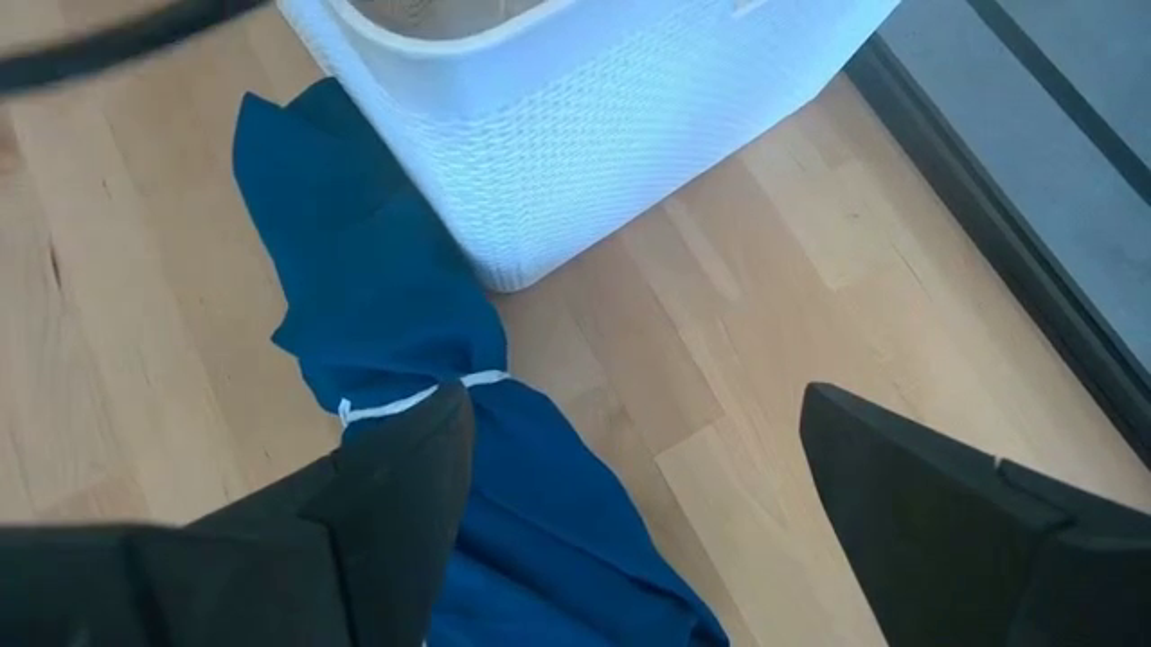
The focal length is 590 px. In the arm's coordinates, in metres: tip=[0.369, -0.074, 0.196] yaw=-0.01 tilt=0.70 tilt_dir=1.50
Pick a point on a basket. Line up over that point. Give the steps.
Basket: at (549, 117)
Where the gripper would land: (582, 477)
Offset right in the picture ≈ -0.017 m
Offset up in the picture ≈ 0.090 m
Picture right, in the arm's axes = (cos(yaw), sin(yaw)) = (cos(-0.01), sin(-0.01)) = (1.000, -0.010)
Picture up, in the arm's axes = (-sin(yaw), cos(yaw)) = (0.010, 1.000)
Move = offset right × picture right + offset up × picture up = -0.017 × (1.000, -0.010) + 0.090 × (0.010, 1.000) = (-0.016, 0.090) m
New position = tip + move = (0.369, -0.074) + (-0.016, 0.090) = (0.353, 0.016) m
Length of the move = √((-0.016)² + 0.090²) = 0.091 m
Already lined up (within 0.02 m)? 0.091 ≥ 0.02, so no
